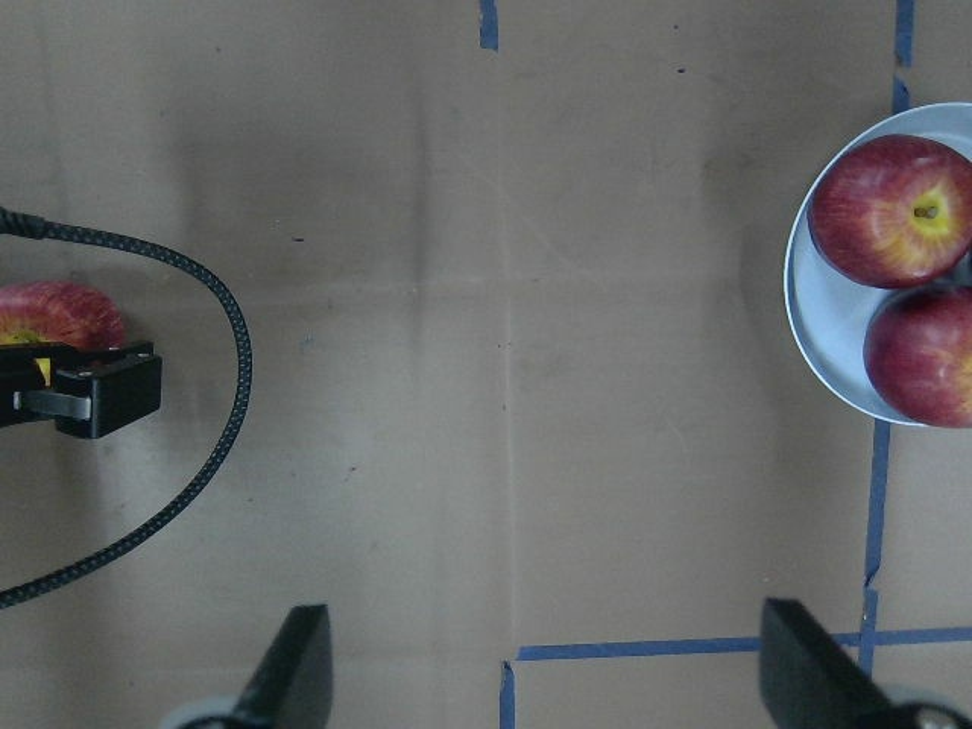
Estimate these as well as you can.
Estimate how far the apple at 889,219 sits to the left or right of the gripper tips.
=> Approximately 18.3cm right.
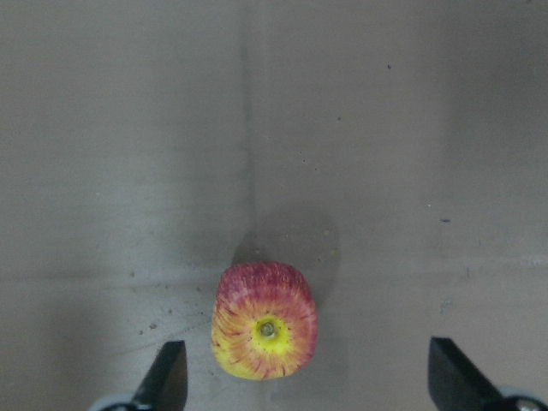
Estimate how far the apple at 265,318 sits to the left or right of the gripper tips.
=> Approximately 1.8cm left.
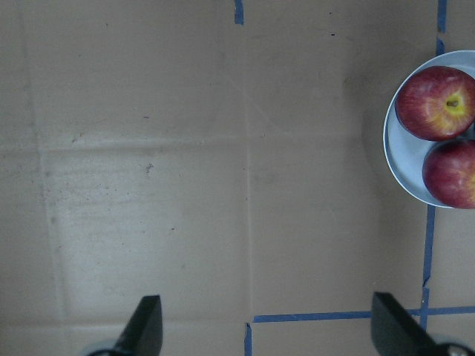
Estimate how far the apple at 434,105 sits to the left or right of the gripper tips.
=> Approximately 18.3cm right.
